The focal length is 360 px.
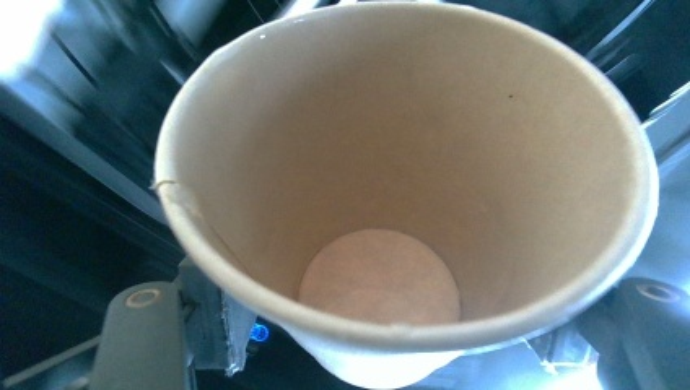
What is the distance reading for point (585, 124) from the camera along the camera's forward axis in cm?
7.2

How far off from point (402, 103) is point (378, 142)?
0.021 metres

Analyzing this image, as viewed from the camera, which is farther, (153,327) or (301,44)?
(301,44)

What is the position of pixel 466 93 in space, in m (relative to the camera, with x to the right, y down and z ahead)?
(0.033, -0.027, 0.095)

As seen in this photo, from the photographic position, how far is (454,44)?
0.089m

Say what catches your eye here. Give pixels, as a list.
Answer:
- paper cup (407, 202)

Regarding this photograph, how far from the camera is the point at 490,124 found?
3.72 inches

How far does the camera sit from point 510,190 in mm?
96

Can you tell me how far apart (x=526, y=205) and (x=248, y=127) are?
7.4 cm

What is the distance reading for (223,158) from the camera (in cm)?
8.1

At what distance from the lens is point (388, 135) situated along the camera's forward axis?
123 millimetres

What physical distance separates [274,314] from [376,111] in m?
0.081

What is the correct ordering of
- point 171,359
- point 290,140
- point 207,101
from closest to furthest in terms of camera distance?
point 171,359, point 207,101, point 290,140

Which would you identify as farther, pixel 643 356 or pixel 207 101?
pixel 207 101

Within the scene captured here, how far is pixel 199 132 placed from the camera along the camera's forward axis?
0.235ft

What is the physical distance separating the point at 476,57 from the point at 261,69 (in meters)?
0.053

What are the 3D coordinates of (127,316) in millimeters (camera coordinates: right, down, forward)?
(-37, 21, 61)

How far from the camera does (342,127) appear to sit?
0.382 ft
